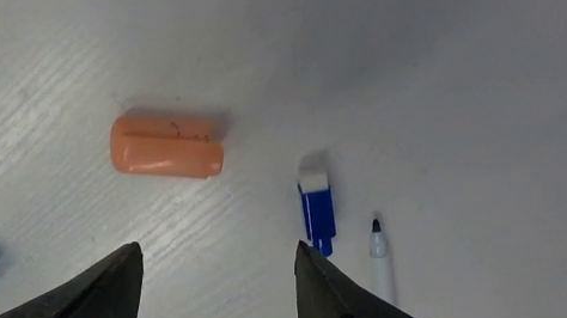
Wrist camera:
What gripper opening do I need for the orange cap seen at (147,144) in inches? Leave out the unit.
1.0
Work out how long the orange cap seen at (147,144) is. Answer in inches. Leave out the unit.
1.8
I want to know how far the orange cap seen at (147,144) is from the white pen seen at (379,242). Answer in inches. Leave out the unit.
4.5
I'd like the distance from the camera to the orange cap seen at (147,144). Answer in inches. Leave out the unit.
7.2
